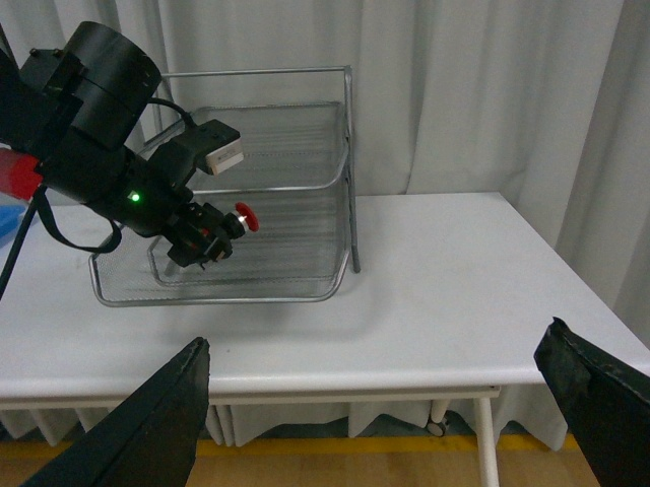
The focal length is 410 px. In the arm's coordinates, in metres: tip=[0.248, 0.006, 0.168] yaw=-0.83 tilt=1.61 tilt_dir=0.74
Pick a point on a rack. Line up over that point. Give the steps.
Rack: pixel (347, 151)
Spot straight below the gripper: below the image
Offset right in the image: about 0.017 m
Offset up in the image: about 0.411 m
Image right, in the arm's axes = (cos(yaw), sin(yaw)) = (cos(-0.83), sin(-0.83)) = (0.675, -0.738)
Image up, in the arm's axes = (-sin(yaw), cos(yaw)) = (0.738, 0.675)
Move = offset right * image right + offset up * image up = 0.017 * (0.675, -0.738) + 0.411 * (0.738, 0.675) = (0.315, 0.265) m
Target = tip + move = (0.248, 0.006) + (0.315, 0.265) = (0.563, 0.271) m
Distance to move = sqrt(0.315^2 + 0.265^2) = 0.412 m
Already lined up (within 0.02 m)? 0.412 >= 0.02, so no
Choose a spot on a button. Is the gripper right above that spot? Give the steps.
Button: pixel (245, 216)
Spot straight below the gripper: below the image
Offset right in the image: about -0.093 m
Offset up in the image: about 0.304 m
Image right, in the arm's axes = (cos(yaw), sin(yaw)) = (cos(-0.83), sin(-0.83)) = (0.675, -0.738)
Image up, in the arm's axes = (-sin(yaw), cos(yaw)) = (0.738, 0.675)
Move = offset right * image right + offset up * image up = -0.093 * (0.675, -0.738) + 0.304 * (0.738, 0.675) = (0.162, 0.274) m
Target = tip + move = (0.248, 0.006) + (0.162, 0.274) = (0.410, 0.280) m
Distance to move = sqrt(0.162^2 + 0.274^2) = 0.318 m
Lined up (within 0.02 m)? 0.318 >= 0.02, so no
